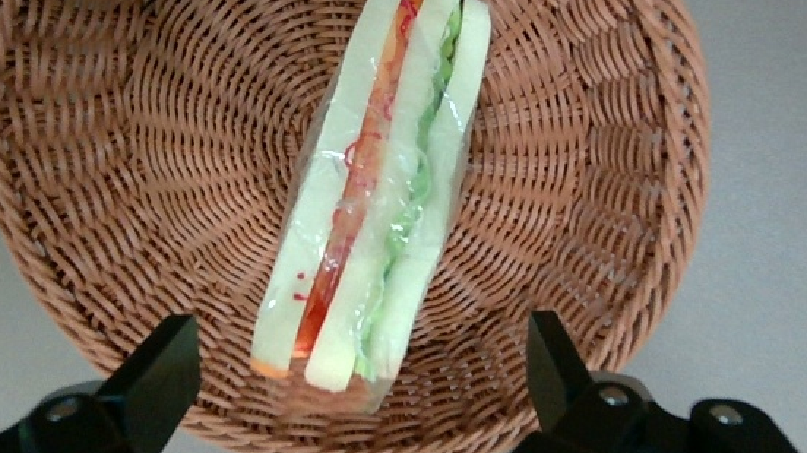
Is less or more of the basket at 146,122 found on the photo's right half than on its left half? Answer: less
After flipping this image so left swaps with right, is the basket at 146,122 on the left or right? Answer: right
